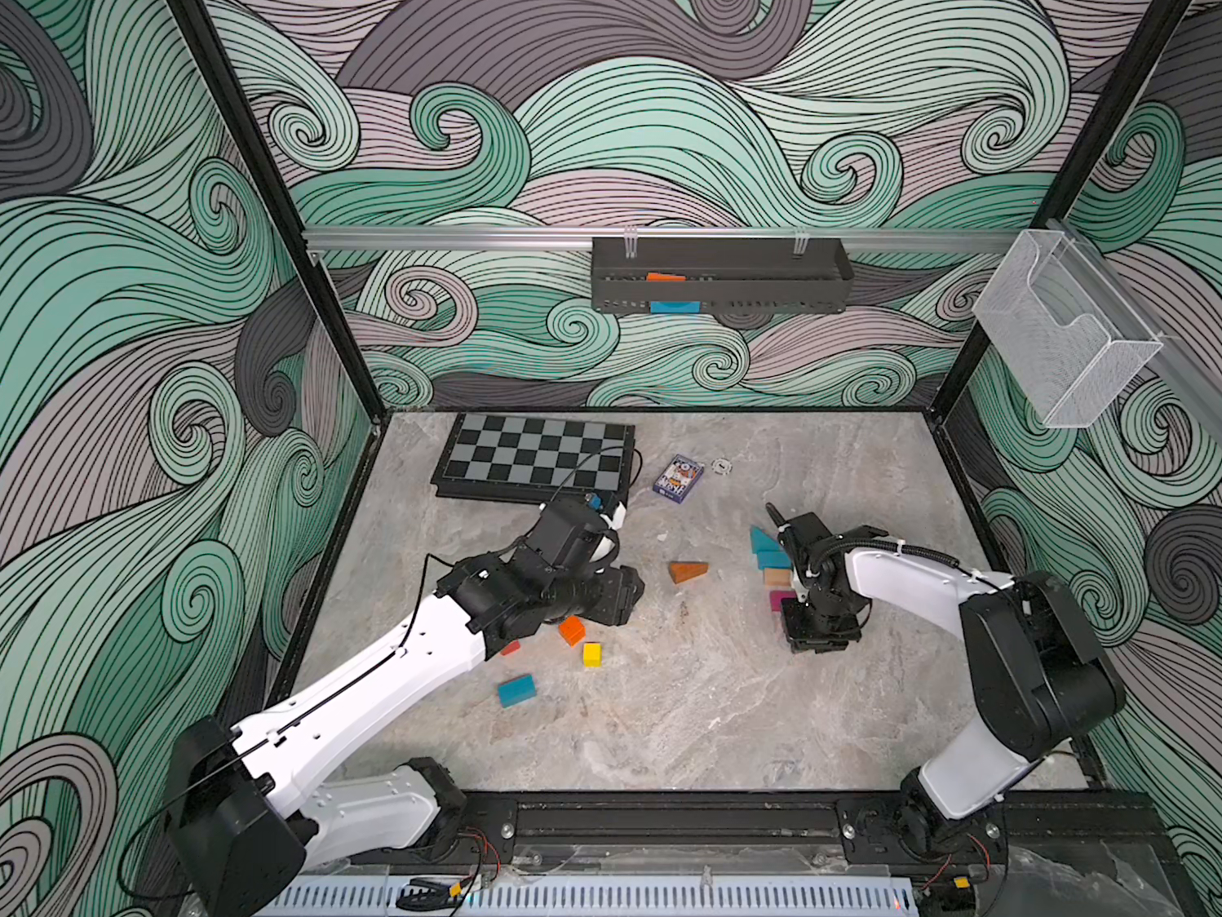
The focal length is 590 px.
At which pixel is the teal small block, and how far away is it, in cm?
(520, 688), 87.1 cm
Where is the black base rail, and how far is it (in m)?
(1060, 830), 0.762 m
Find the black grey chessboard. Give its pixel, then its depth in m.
(489, 457), 1.107 m
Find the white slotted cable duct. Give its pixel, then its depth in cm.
(385, 897), 70.9 cm
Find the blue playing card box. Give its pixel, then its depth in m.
(679, 479), 1.097 m
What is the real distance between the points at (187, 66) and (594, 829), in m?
1.103
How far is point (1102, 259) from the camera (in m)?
0.849
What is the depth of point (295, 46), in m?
0.781
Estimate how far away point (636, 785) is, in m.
0.787
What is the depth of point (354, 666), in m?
0.462
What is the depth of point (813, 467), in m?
1.140
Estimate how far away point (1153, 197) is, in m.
0.775
